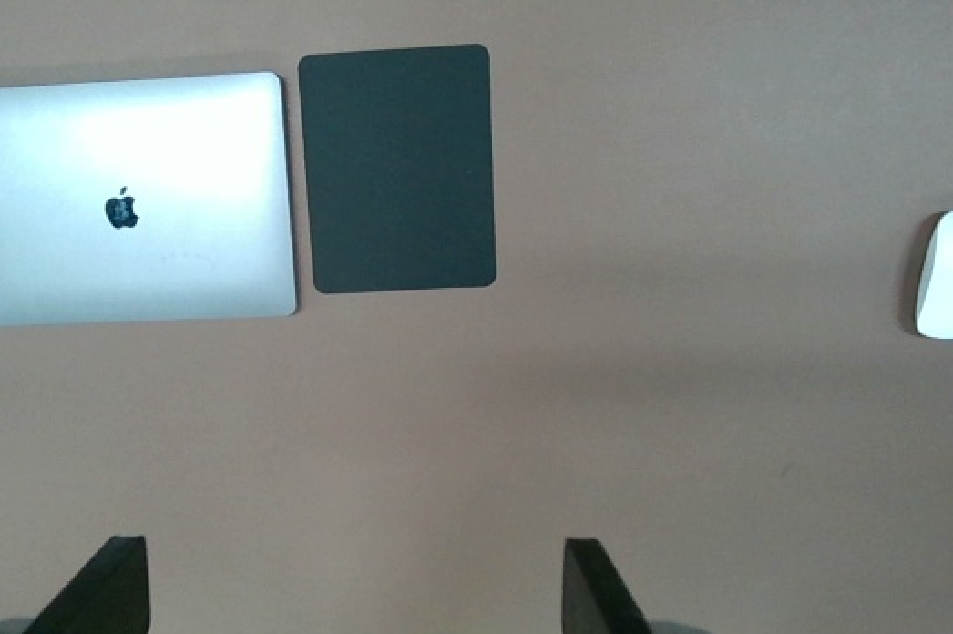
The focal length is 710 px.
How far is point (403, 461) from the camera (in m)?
0.67
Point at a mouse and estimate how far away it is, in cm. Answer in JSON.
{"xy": [946, 301], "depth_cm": 60.5}
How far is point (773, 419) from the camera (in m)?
0.65
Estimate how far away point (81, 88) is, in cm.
61.1
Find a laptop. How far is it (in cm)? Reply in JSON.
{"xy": [121, 201], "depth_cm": 62.7}
